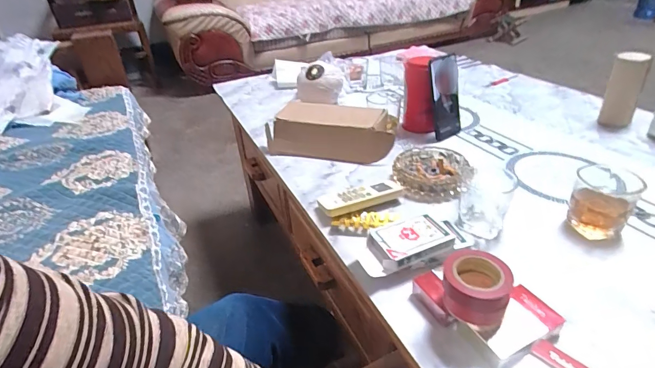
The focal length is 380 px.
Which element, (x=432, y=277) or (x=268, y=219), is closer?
(x=432, y=277)

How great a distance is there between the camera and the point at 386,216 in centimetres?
58.1

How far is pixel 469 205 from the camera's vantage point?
58.0cm

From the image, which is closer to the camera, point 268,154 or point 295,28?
point 268,154

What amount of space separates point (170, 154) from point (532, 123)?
1494 mm

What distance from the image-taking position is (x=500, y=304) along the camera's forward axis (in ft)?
1.173

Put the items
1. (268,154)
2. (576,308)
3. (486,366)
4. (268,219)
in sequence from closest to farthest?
(486,366) → (576,308) → (268,154) → (268,219)

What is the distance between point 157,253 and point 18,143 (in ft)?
2.291

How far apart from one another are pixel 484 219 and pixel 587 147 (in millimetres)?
375

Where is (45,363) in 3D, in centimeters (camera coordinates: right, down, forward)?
(-15.4, 9.8, 20.9)

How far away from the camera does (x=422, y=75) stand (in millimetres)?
776

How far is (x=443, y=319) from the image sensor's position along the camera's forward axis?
0.407 meters

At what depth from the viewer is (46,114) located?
1.208m

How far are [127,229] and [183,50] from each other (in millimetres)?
1582

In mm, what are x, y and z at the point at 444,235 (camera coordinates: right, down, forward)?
(147, 65, 475)

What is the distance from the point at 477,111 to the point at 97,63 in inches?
52.99

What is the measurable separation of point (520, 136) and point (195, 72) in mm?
1847

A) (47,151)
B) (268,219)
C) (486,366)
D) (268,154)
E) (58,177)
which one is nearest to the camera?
(486,366)

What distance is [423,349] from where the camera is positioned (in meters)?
0.386

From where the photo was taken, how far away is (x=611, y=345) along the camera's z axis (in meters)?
0.384

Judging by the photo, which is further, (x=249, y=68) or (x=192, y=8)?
(x=249, y=68)

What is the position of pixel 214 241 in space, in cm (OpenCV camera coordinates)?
(-39.1, 20.0, 131.7)

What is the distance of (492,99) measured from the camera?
1.017 meters
